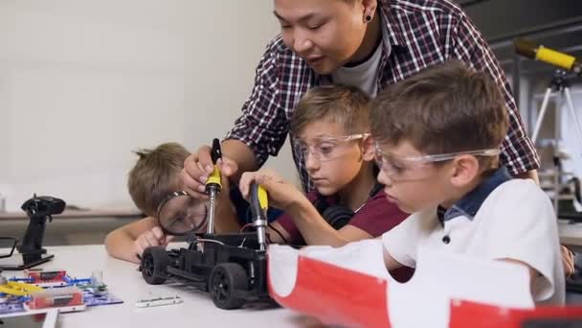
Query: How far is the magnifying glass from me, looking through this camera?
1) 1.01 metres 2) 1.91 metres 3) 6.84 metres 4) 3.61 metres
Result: 2
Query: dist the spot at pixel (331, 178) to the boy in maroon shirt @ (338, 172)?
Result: 0.02 metres
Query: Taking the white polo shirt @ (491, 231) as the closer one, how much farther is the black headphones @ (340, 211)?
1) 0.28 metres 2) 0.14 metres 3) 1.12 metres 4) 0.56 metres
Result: 4
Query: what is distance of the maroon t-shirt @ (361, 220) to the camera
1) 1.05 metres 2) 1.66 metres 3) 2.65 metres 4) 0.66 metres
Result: 2
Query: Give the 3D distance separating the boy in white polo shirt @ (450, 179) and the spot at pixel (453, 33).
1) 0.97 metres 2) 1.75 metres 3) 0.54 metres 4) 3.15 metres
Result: 3
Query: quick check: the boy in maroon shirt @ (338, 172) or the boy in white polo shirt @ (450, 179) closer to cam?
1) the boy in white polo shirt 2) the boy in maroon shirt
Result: 1
